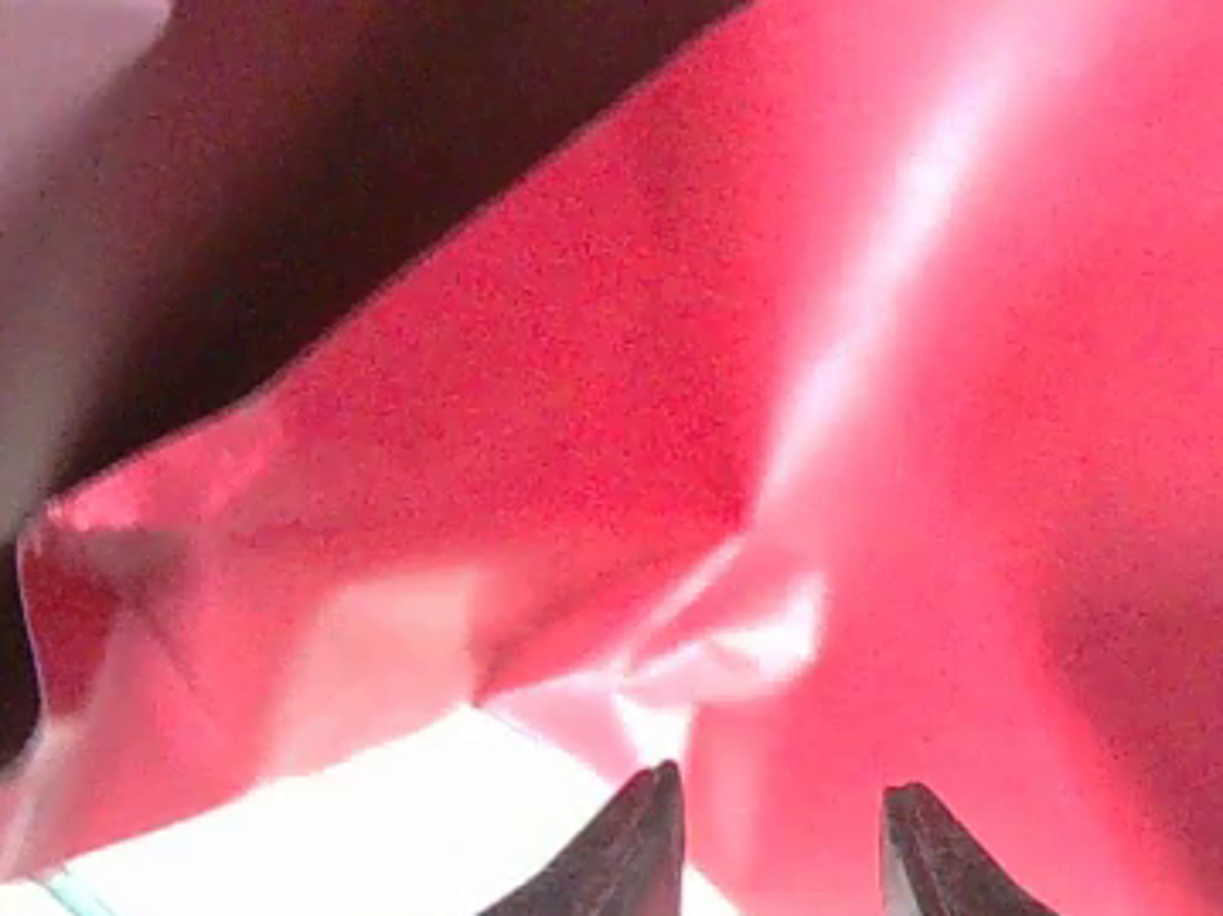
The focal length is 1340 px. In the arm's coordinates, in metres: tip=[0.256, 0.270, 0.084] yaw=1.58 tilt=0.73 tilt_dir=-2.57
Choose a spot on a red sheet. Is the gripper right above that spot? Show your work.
Red sheet: at (1207, 376)
Going straight down, the gripper lands at: (959, 665)
Error right in the picture ≈ 0.032 m
Error up in the picture ≈ 0.045 m
Picture right, in the arm's axes = (cos(yaw), sin(yaw)) = (cos(1.58), sin(1.58)) = (-0.009, 1.000)
Picture up, in the arm's axes = (-sin(yaw), cos(yaw)) = (-1.000, -0.009)
Move = error right * picture right + error up * picture up = 0.032 * (-0.009, 1.000) + 0.045 * (-1.000, -0.009) = (-0.045, 0.032) m
New position = tip + move = (0.256, 0.270) + (-0.045, 0.032) = (0.211, 0.302) m
Length of the move = sqrt((-0.045)^2 + 0.032^2) = 0.055 m
Lined up (within 0.02 m)? 0.055 >= 0.02, so no
